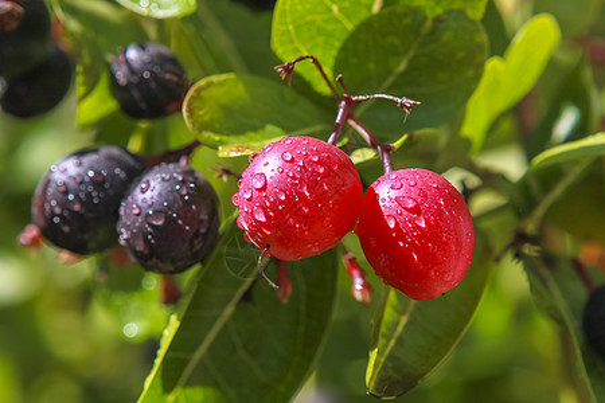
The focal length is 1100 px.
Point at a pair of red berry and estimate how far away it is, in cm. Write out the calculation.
Pixel: (335, 202)
Edge pixels: (241, 180), (472, 250)
Size in the image = sqrt((472 - 241)^2 + (250 - 180)^2) = 241 px
True size: about 1.5 cm
Depth = focal length * true size / size in the image = 1100 * 1.5 / 241 = 6.8 cm
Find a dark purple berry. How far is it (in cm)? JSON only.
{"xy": [85, 198], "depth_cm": 8.1}
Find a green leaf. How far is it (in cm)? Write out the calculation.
Pixel: (422, 329)
Edge pixels: (369, 391), (492, 257)
Size in the image = sqrt((492 - 369)^2 + (391 - 257)^2) = 182 px
True size: about 1.3 cm
Depth = focal length * true size / size in the image = 1100 * 1.3 / 182 = 7.9 cm
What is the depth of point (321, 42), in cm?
8.3
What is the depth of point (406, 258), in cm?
6.9
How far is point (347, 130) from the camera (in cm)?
7.9
